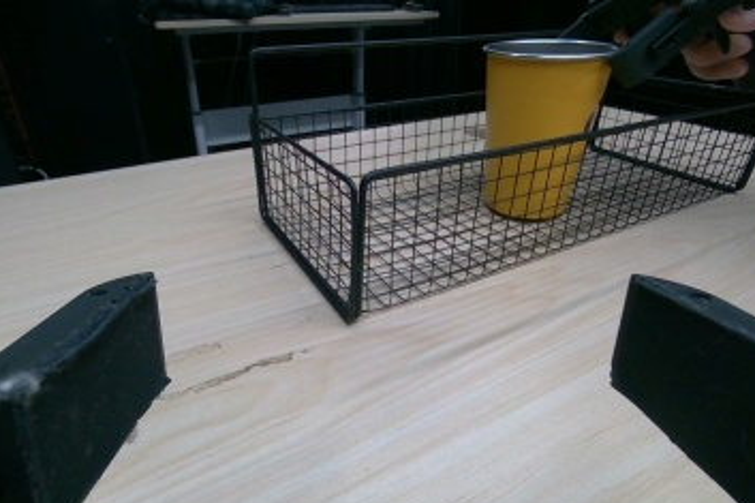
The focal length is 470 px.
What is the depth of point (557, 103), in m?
0.293
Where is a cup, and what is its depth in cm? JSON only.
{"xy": [548, 73], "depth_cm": 28.4}
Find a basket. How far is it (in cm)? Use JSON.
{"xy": [381, 221], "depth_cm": 34.7}
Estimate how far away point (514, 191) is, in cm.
31.7
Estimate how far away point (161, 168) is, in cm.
46.5
